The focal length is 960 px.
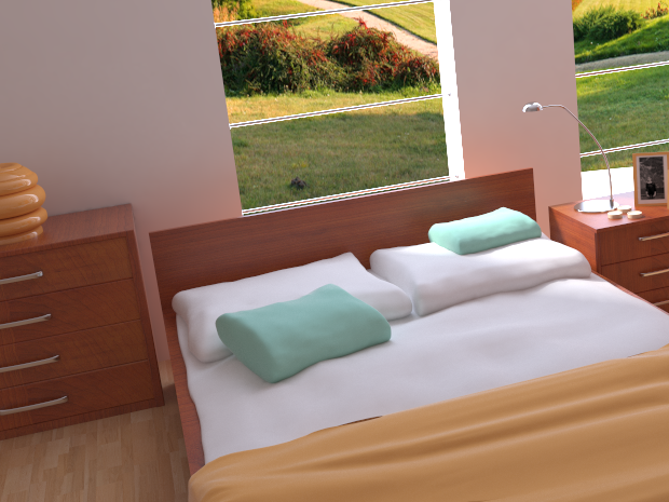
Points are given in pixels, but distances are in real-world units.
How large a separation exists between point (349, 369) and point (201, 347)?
48 cm

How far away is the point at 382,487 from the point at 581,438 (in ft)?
1.44

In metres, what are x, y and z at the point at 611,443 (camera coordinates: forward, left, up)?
(2.02, -0.59, -0.41)

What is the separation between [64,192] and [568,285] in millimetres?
1787

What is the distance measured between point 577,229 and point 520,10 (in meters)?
0.94

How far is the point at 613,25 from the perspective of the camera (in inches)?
223

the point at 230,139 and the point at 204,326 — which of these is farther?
the point at 230,139

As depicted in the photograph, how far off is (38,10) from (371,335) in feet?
5.33

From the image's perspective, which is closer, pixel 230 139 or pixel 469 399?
pixel 469 399

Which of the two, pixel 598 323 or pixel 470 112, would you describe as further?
pixel 470 112

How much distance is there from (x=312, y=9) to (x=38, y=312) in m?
3.01

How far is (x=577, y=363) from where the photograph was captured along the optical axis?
244cm

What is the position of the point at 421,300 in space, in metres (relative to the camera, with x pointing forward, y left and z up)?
(2.94, -0.27, -0.15)

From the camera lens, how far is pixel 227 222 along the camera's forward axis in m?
3.36

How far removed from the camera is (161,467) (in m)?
2.89

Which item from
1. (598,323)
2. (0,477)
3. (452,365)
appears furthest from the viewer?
(0,477)

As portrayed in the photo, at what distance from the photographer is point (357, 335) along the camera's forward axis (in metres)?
2.72

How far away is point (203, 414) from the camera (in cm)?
251

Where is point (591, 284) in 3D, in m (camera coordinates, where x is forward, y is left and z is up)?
(2.98, -0.81, -0.11)

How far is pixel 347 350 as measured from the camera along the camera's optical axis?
270cm

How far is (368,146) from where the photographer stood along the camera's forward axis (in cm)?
583

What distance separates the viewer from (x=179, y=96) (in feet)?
11.4

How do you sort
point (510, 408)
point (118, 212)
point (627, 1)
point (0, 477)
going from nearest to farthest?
point (510, 408)
point (0, 477)
point (118, 212)
point (627, 1)
